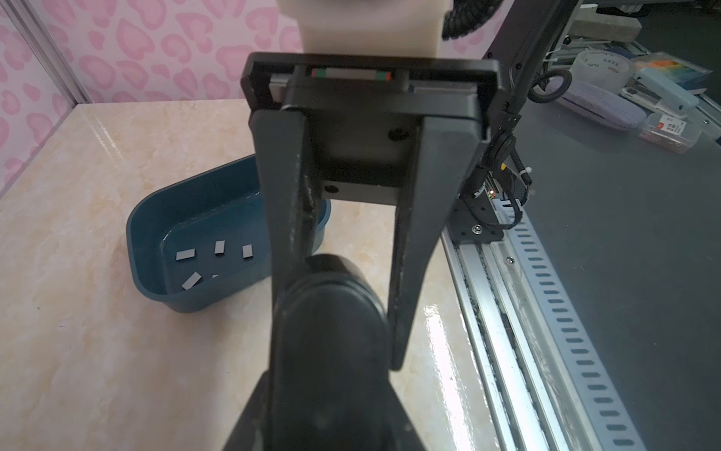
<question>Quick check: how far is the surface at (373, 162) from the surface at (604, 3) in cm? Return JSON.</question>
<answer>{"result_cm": 122.9}</answer>
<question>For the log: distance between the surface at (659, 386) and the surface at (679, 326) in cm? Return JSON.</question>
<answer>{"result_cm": 8.2}</answer>
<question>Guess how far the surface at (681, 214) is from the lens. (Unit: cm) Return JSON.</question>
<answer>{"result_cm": 50.9}</answer>
